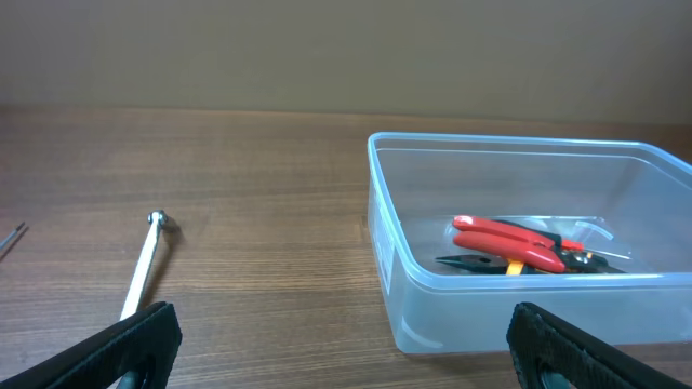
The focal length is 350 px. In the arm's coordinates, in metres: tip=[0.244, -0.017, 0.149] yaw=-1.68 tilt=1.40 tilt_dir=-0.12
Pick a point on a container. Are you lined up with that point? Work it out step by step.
Container: pixel (599, 190)
Spot straight below the gripper: below the picture
Gap right in the picture: about 0.295 m
Gap up in the picture: about 0.267 m
Picture right, in the arm's axes = (cos(yaw), sin(yaw)) = (cos(-1.68), sin(-1.68)) = (-0.109, -0.994)
Picture up, in the arm's axes = (-sin(yaw), cos(yaw)) = (0.994, -0.109)
Move = gap right * picture right + gap up * picture up = 0.295 * (-0.109, -0.994) + 0.267 * (0.994, -0.109) = (0.233, -0.322) m
Goal = tip + move = (0.244, -0.017) + (0.233, -0.322) = (0.477, -0.339) m
Distance to move = sqrt(0.233^2 + (-0.322)^2) = 0.397 m
Lined up (within 0.02 m)? 0.397 >= 0.02, so no
